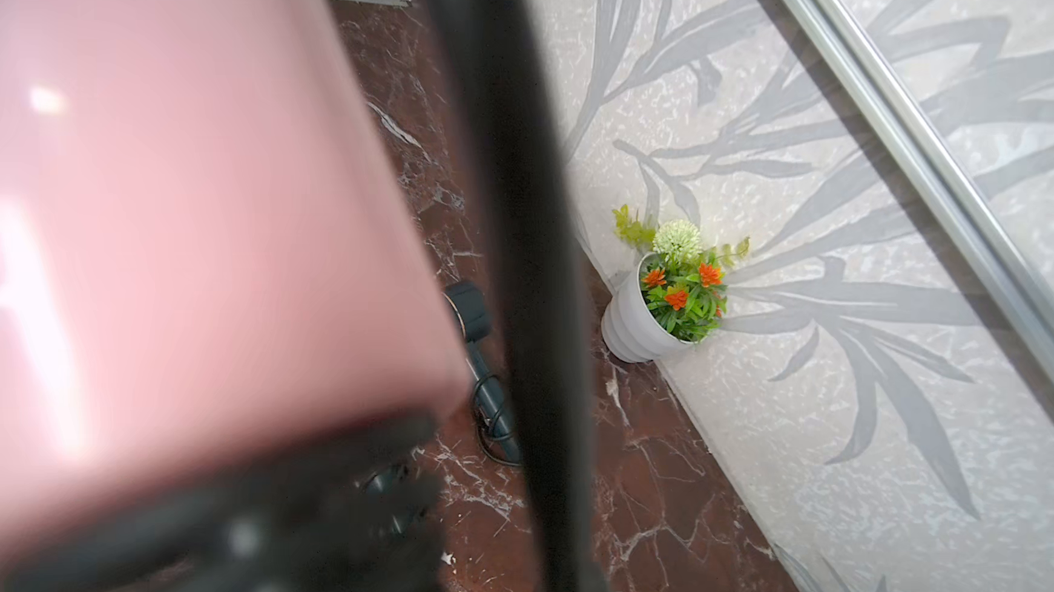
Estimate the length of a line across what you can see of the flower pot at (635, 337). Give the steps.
Real span ≈ 10.3 cm
Opposite edges: (618, 286), (656, 357)
Apparent span = √((656 − 618)² + (357 − 286)²) = 81 px
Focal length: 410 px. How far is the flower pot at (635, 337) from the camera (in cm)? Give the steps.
Distance = focal length × real span ÷ apparent span = 410 × 10.3 ÷ 81 = 52.1 cm
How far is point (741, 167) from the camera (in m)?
0.493
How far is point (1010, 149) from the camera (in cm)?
34.4
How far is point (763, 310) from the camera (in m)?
0.538
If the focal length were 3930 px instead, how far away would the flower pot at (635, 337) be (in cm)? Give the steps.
Distance = focal length × real span ÷ apparent span = 3930 × 10.3 ÷ 81 = 499.7 cm
